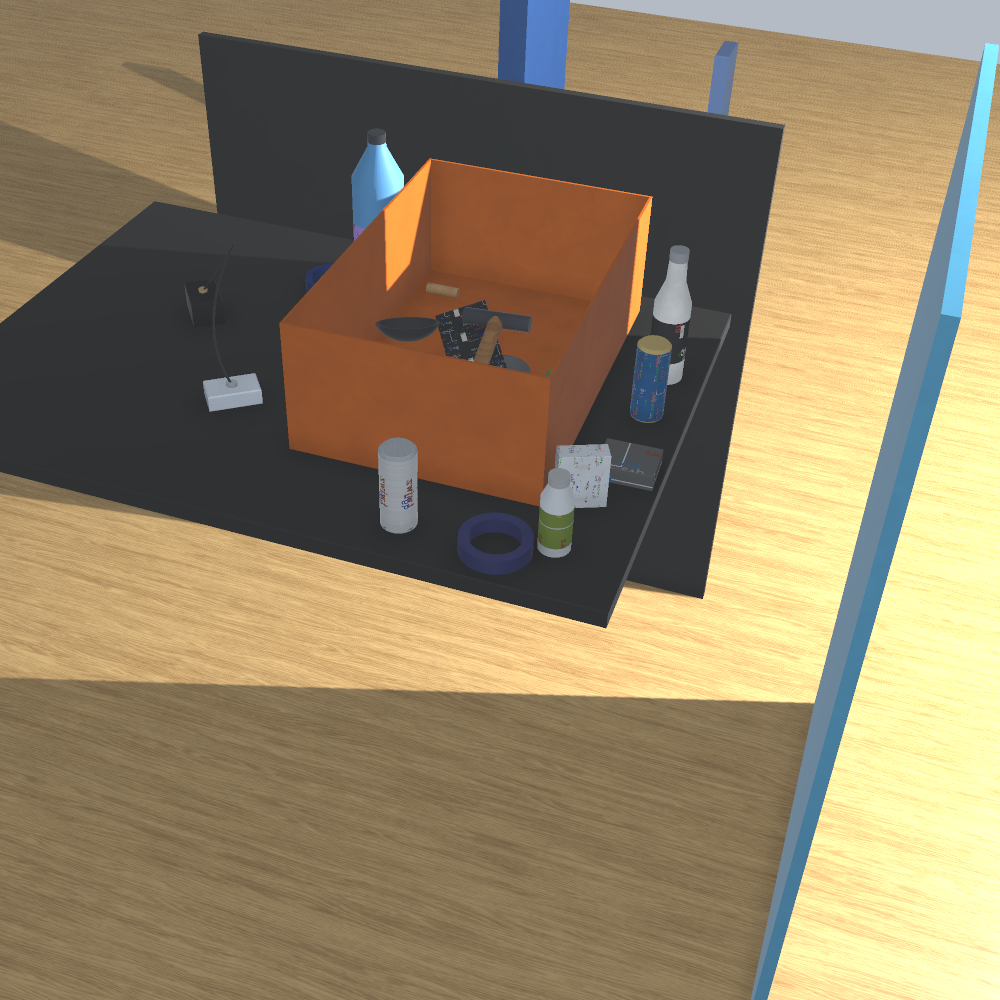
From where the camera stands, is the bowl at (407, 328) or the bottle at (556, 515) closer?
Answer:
The bottle, by the look of it.
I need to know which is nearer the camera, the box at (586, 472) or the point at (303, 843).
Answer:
The closer one is the box at (586, 472).
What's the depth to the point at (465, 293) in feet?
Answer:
Maybe 7.9ft.
